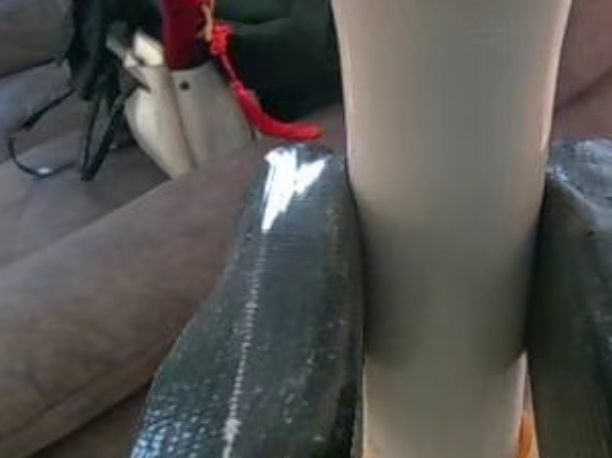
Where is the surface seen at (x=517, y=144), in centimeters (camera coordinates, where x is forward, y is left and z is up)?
(7.6, -2.0, 0.8)

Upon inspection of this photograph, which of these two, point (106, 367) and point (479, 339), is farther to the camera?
point (106, 367)

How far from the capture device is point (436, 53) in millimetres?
70

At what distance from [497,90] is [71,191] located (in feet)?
3.318

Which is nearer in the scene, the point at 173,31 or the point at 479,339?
the point at 479,339

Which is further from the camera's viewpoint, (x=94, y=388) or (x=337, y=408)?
(x=94, y=388)

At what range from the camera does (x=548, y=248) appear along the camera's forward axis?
0.082 meters

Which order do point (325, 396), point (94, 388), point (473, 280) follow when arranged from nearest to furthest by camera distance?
point (325, 396) < point (473, 280) < point (94, 388)

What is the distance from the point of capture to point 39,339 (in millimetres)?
663

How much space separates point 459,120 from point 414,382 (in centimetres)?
3.4

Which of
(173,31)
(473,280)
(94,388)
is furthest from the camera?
(173,31)

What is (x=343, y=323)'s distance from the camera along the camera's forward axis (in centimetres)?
7.2

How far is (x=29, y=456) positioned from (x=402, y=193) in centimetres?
64.4

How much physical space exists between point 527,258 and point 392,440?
30 millimetres

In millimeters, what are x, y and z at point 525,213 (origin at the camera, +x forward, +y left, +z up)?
(81, -22, 1)

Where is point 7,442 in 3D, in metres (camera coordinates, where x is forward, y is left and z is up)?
(0.639, 0.215, -0.153)

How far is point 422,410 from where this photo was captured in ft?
0.316

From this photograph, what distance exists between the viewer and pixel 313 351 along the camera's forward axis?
66 millimetres

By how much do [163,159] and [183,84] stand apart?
12.8cm

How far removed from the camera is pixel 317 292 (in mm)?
73

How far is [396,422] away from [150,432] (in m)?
0.042

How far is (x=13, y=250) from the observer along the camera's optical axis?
37.49 inches

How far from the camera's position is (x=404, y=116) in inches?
2.94
